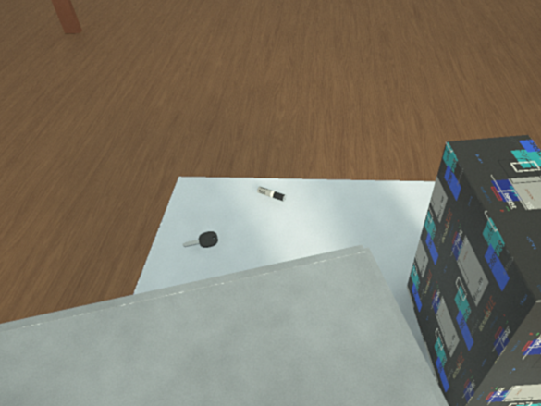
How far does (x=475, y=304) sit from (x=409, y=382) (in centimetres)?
14.8

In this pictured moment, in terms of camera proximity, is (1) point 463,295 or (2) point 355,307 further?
(1) point 463,295

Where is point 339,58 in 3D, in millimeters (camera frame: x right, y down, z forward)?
(382, -798, 2352)

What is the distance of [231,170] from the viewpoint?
1.741 meters

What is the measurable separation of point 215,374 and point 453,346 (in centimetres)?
25.0

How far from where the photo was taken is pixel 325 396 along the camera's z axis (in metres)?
0.204

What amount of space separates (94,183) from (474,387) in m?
1.678

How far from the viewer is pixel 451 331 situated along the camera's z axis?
1.235 feet

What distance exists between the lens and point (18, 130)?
6.791 feet

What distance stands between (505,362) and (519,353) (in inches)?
0.52

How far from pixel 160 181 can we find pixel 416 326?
1.411 metres

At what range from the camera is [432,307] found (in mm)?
421

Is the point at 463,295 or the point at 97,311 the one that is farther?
the point at 463,295

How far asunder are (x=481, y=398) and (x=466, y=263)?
0.113 meters

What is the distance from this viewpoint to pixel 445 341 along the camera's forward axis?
394 mm

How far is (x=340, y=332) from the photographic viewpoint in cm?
22.7

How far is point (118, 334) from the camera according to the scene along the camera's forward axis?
23.4 cm

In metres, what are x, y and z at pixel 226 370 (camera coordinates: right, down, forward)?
(-0.023, 0.085, 0.216)

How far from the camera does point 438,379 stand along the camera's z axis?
1.377ft

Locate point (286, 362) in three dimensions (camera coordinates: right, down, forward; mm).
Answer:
(8, 81, 217)
